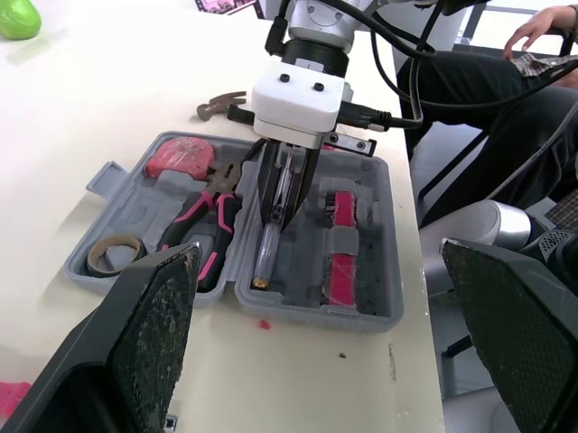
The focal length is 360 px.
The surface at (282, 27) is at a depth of 10.0 inches.
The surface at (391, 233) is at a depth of 11.8 inches.
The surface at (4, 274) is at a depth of 10.2 inches.
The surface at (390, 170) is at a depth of 15.2 inches.
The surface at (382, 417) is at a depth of 8.4 inches.
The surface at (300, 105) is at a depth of 6.8 inches.
